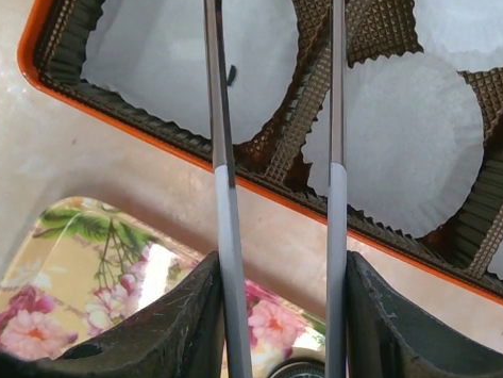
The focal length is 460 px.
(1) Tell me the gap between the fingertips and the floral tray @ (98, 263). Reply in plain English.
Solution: From the fingertips, the distance to the floral tray @ (98, 263) comes to 5.4 inches.
